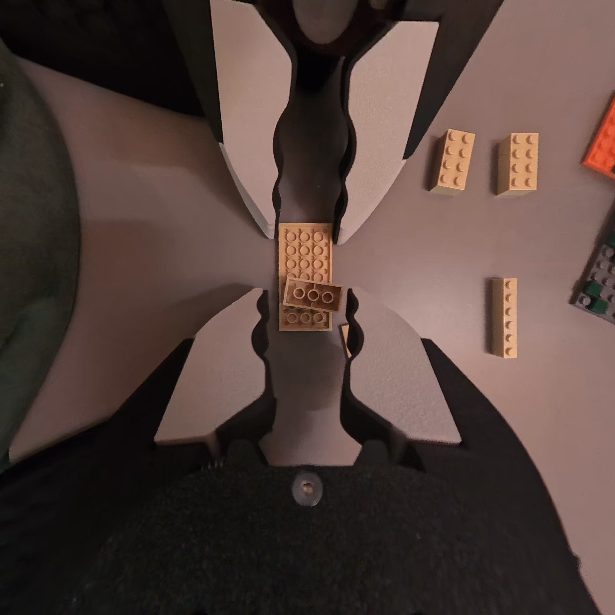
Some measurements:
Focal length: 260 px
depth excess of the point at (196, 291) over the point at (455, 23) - 3.1 inches
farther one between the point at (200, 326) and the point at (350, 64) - the point at (200, 326)
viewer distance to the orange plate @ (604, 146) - 6.1 inches
